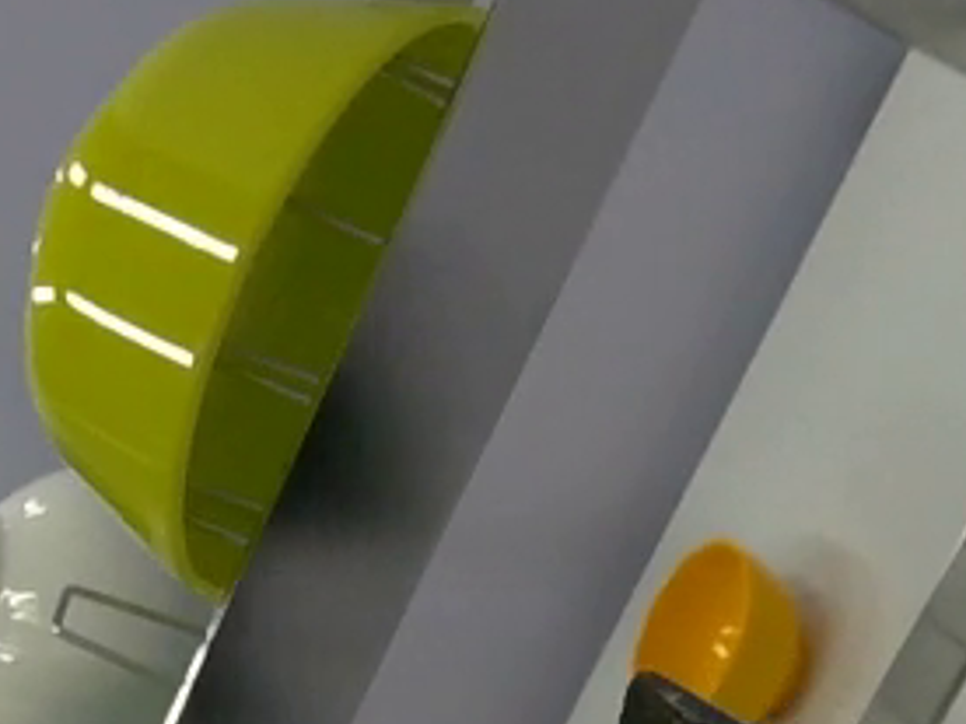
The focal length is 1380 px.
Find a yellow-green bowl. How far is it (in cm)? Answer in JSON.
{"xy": [229, 204], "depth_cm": 20.9}
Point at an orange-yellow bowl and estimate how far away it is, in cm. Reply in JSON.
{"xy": [726, 634], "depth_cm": 76.0}
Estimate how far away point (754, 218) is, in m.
0.956
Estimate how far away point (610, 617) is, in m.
1.013
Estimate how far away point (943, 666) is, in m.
0.540
